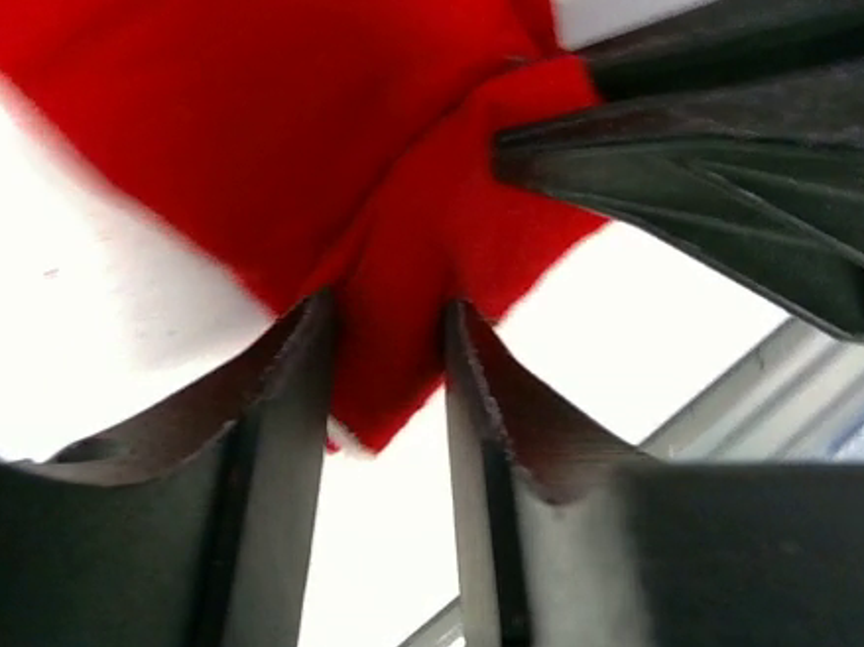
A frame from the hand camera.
The red socks seen at <284, 40>: left or right of the hand?
A: right B: left
B
What's the z-distance of the red socks seen at <284, 40> from the camera?
A: 13.6 cm B: 24.1 cm C: 7.6 cm
A
